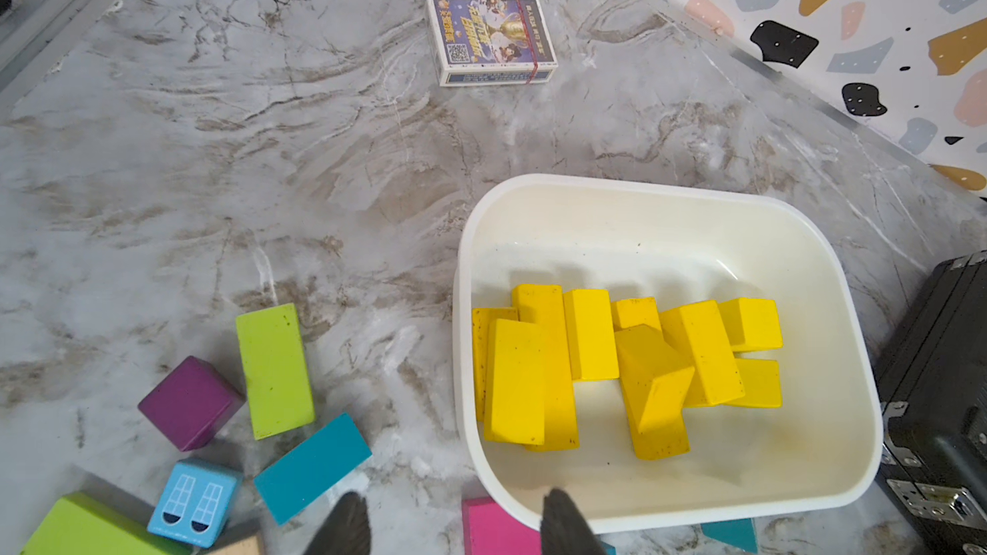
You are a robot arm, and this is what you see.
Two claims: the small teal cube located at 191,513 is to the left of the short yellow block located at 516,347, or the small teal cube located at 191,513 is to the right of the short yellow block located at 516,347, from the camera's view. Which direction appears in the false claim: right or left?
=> right
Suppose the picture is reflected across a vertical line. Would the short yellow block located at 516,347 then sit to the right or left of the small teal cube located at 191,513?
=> left
